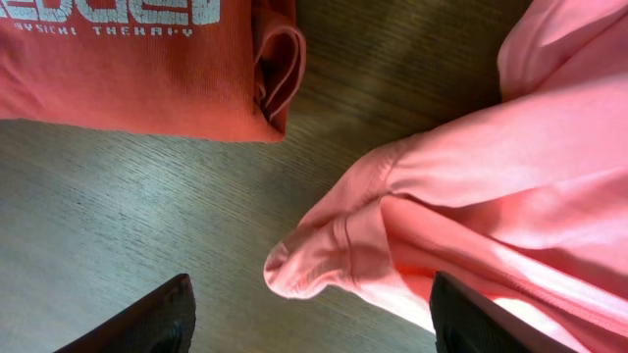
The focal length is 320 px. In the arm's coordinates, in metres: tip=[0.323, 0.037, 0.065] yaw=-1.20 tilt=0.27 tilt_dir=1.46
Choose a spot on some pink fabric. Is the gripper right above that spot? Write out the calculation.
Pink fabric: at (487, 200)
Spot straight below the gripper: (343, 208)
Error right in the picture: about 0.061 m
Error up in the picture: about 0.011 m
Picture right, in the arm's axes = (cos(yaw), sin(yaw)) = (cos(-1.20), sin(-1.20)) = (0.362, -0.932)
Picture up, in the arm's axes = (-sin(yaw), cos(yaw)) = (0.932, 0.362)
Move = error right * picture right + error up * picture up = 0.061 * (0.362, -0.932) + 0.011 * (0.932, 0.362) = (0.032, -0.053) m
Goal = tip + move = (0.323, 0.037) + (0.032, -0.053) = (0.355, -0.016) m
Distance to move = sqrt(0.032^2 + (-0.053)^2) = 0.062 m
Lined up (within 0.02 m)? 0.062 >= 0.02, so no
